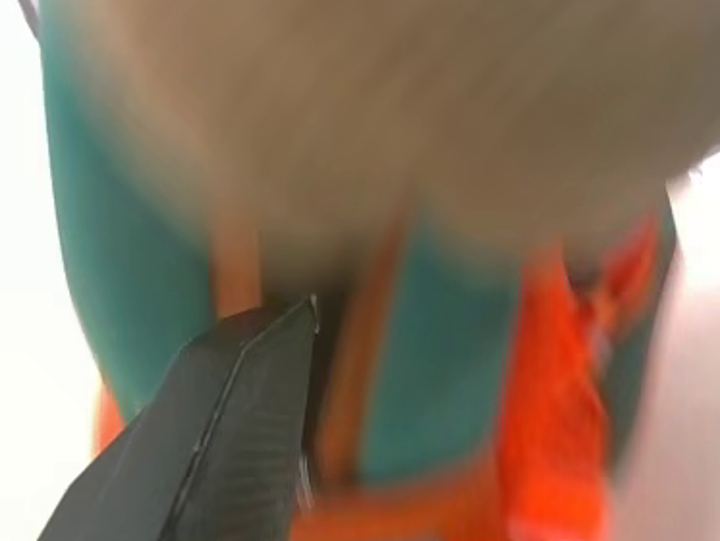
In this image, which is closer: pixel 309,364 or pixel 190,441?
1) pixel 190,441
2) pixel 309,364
1)

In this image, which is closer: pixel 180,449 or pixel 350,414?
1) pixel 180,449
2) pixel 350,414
1)

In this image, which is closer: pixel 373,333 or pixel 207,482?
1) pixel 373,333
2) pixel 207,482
2)

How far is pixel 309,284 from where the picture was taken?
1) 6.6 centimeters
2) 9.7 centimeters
2)

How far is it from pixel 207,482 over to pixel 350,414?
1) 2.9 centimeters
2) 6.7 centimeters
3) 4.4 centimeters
3)

